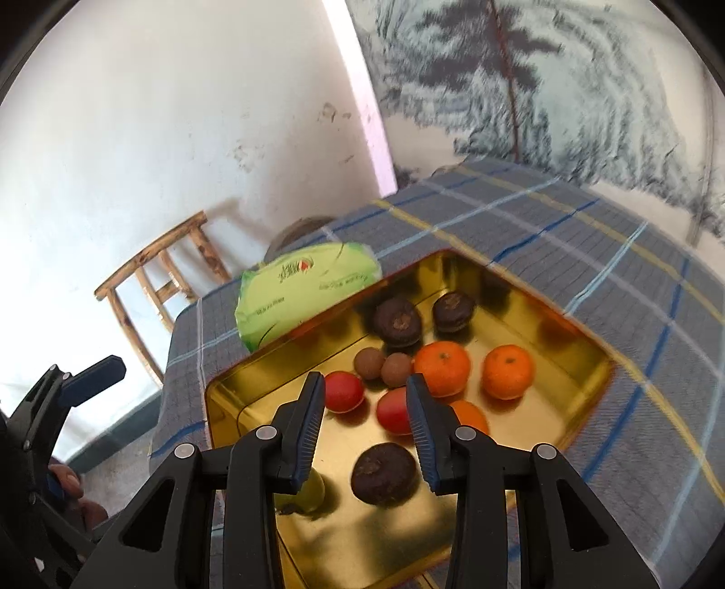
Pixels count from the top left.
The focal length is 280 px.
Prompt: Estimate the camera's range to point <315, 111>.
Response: ~76.8cm

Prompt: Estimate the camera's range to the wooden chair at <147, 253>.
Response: ~58.0cm

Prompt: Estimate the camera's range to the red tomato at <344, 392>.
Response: ~18.4cm

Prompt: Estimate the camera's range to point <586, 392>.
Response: ~14.9cm

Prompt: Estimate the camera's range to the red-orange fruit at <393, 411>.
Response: ~16.8cm

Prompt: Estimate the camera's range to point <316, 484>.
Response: ~14.1cm

